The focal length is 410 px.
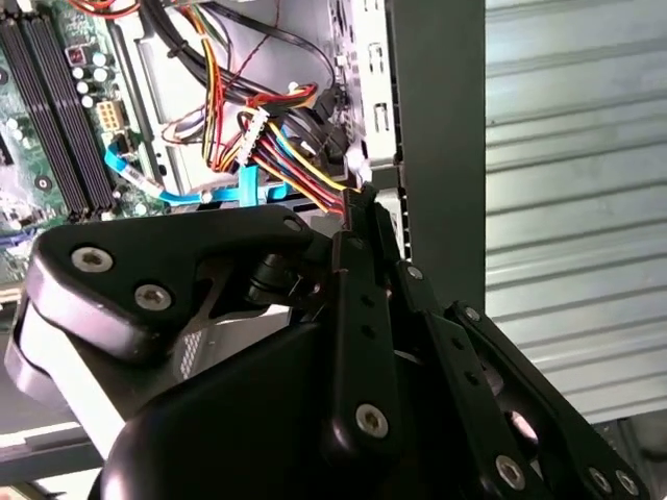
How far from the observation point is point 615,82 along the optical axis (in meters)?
0.342

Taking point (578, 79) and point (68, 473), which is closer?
point (68, 473)

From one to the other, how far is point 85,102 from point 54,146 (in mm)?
42

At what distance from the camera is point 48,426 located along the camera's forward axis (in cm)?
21.1

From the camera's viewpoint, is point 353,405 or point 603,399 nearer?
point 353,405

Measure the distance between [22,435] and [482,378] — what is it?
23.8 cm

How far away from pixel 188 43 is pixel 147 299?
0.747 ft

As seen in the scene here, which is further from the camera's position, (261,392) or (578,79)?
(578,79)

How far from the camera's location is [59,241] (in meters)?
0.072

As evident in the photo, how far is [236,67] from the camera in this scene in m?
0.303

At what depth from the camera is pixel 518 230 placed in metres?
0.387

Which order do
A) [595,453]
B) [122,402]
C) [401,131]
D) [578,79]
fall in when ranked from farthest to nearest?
[578,79], [401,131], [595,453], [122,402]

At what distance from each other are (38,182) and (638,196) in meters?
0.517

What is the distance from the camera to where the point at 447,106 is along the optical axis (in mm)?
163

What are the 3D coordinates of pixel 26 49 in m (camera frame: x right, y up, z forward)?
(-0.201, 0.131, 0.269)

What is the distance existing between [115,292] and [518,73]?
0.355 metres

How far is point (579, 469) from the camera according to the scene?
0.079 metres

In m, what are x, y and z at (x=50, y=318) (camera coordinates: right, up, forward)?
(-0.047, -0.012, 0.068)

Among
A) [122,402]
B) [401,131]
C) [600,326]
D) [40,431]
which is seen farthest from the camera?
[600,326]

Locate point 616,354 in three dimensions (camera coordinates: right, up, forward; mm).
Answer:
(322, -121, 462)

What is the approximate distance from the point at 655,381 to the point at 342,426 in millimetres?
585

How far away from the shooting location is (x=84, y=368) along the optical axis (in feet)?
0.214

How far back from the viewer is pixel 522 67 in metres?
0.330
